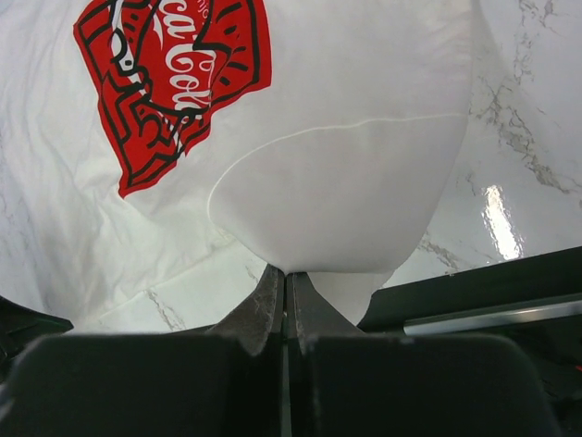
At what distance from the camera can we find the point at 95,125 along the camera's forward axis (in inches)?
18.23

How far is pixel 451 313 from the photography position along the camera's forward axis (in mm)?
307

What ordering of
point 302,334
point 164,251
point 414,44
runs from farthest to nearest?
1. point 164,251
2. point 414,44
3. point 302,334

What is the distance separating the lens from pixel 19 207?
54.7cm

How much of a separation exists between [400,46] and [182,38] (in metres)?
0.24

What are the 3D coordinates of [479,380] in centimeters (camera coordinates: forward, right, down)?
(3.1, 1.7, 1.4)

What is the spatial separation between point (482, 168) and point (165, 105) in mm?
333

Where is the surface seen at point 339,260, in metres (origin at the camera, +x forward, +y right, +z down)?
(0.160, 0.021, 0.019)

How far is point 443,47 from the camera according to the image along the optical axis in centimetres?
28.2

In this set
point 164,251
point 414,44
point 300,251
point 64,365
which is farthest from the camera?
point 164,251

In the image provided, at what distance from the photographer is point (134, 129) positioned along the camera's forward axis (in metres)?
0.43

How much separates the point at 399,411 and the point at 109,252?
0.50 meters

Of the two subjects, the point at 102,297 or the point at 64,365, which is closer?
the point at 64,365

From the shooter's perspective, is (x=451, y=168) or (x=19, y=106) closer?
(x=451, y=168)

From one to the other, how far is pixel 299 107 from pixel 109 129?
0.874 ft

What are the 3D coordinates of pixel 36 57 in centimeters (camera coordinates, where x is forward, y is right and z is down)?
(50.9, -36.2, -22.8)

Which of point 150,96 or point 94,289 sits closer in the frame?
point 150,96

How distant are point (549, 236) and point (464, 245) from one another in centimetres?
5.8

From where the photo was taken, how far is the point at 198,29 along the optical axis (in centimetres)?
38.7

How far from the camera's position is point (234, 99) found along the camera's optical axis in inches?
14.47

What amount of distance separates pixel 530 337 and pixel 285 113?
26.8 cm

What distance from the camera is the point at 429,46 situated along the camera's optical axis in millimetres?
285

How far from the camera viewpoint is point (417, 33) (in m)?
0.29
